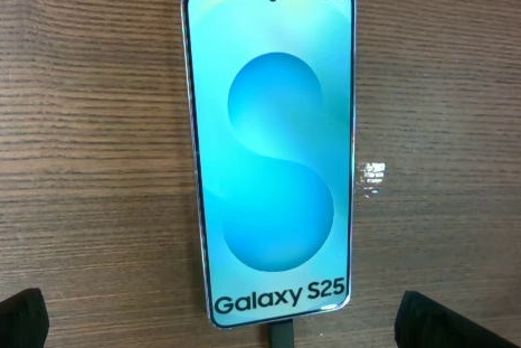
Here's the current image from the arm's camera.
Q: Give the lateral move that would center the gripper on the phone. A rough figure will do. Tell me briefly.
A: 20 millimetres to the right, roughly.
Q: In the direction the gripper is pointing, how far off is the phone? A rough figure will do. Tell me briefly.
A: Roughly 72 millimetres ahead of the tips.
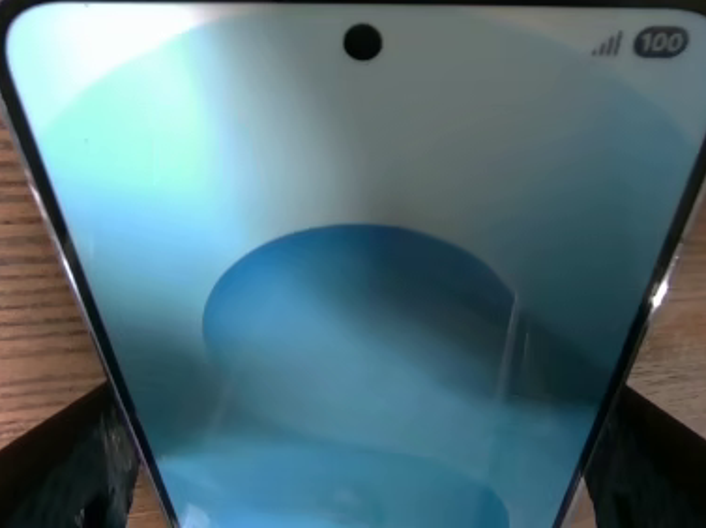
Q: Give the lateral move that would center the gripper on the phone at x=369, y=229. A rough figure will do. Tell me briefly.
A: 1 millimetre to the right, roughly.
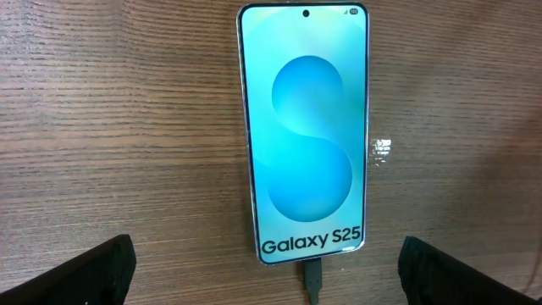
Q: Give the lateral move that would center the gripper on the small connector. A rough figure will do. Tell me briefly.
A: 28 millimetres to the right, roughly.
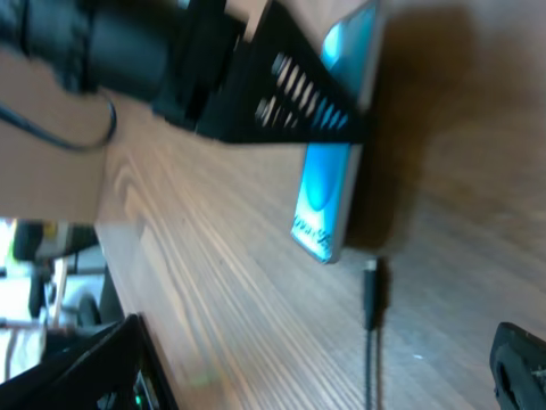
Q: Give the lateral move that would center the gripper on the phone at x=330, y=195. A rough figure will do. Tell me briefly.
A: 6 millimetres to the right, roughly.
